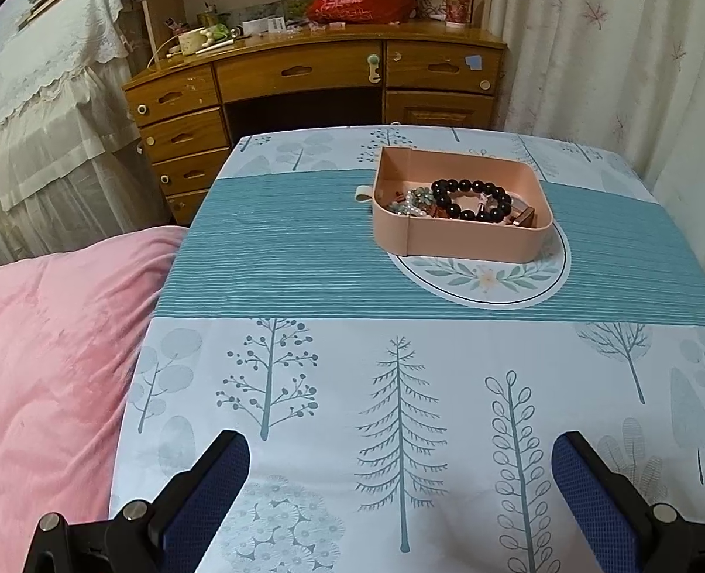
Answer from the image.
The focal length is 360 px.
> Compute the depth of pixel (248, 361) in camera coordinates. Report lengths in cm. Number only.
28.2
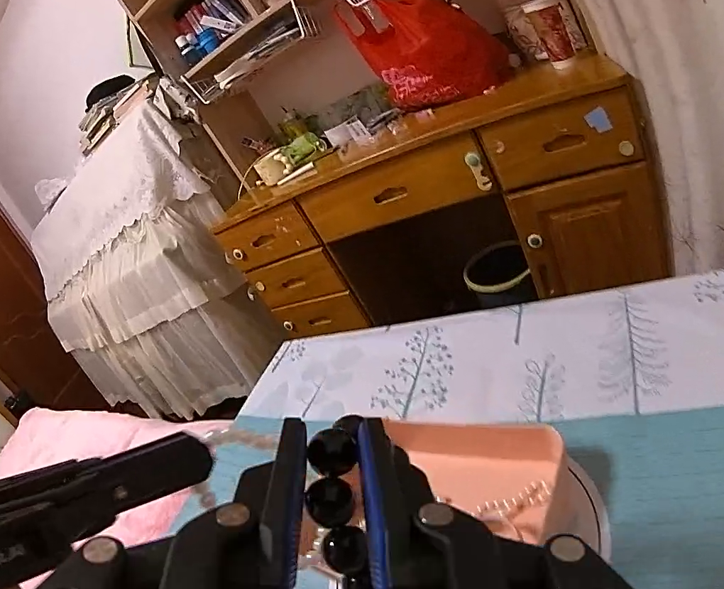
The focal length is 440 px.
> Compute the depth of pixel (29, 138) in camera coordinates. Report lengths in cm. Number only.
196.5
